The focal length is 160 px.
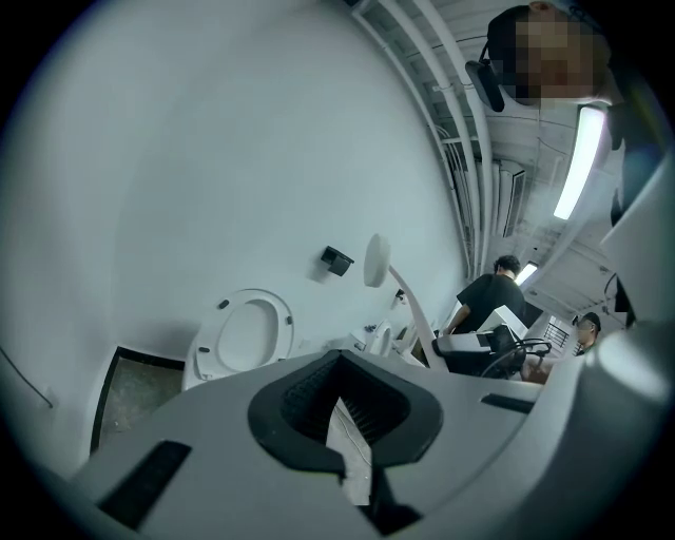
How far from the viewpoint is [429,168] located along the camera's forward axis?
3.945ft

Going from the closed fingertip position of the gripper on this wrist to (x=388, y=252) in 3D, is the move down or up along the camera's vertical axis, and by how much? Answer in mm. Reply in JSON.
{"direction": "up", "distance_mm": 88}

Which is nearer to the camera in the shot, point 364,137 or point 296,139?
point 296,139

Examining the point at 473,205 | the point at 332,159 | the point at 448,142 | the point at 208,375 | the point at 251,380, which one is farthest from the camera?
the point at 473,205

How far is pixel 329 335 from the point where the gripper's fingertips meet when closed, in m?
1.239

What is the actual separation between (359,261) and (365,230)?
221 mm

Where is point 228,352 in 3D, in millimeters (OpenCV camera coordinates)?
(-406, 303, 497)

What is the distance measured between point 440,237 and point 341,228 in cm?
145.0

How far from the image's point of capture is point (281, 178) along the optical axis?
2.205ft

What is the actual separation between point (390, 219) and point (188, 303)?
1387mm

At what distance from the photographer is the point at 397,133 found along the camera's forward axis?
2.961 ft

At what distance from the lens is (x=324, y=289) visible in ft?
3.452

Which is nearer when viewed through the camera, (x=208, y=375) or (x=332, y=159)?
(x=208, y=375)

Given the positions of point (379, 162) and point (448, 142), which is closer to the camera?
point (379, 162)

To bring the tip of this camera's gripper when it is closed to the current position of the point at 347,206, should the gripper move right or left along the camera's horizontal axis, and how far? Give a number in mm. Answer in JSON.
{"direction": "right", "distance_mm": 60}

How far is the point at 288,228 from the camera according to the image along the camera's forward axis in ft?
2.561

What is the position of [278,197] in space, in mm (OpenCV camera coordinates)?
(-274, -359, 701)

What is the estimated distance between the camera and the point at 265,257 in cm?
76.6

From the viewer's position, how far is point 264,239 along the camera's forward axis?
0.733 m

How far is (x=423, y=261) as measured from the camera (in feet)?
5.405

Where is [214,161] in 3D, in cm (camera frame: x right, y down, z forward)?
(-50.6, -46.2, 49.0)

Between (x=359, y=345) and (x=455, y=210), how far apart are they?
2.061 m

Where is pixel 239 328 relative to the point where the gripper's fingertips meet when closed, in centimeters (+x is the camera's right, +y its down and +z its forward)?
(-36.7, 15.7, 41.6)

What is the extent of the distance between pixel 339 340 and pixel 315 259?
803mm

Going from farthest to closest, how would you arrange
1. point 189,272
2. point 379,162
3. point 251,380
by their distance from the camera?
point 379,162
point 189,272
point 251,380

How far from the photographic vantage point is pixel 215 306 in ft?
1.473

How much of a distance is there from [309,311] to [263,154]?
93.4cm
